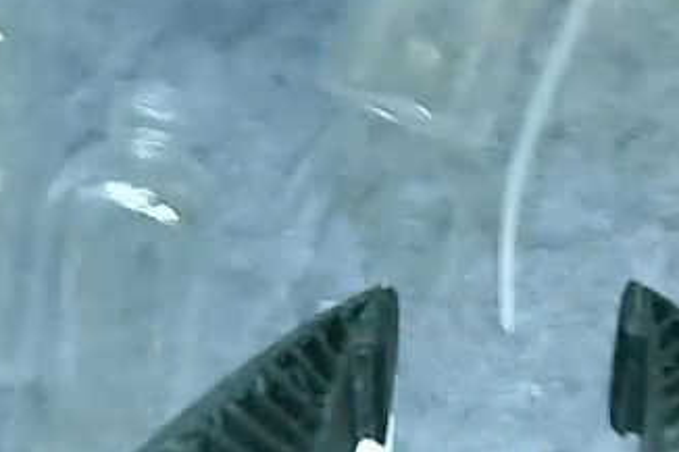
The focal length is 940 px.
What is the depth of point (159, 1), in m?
0.24
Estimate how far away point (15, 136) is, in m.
0.24
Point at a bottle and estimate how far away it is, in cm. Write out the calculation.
Location: (126, 205)
Endpoints: (32, 311), (197, 336)
Size in the image = sqrt((197 - 32)^2 + (336 - 311)^2) = 167 px
Physical size ≈ 4.2 cm
Depth = focal length * physical size / size in the image = 940 * 4.2 / 167 = 23.6 cm
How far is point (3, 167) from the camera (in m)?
0.24
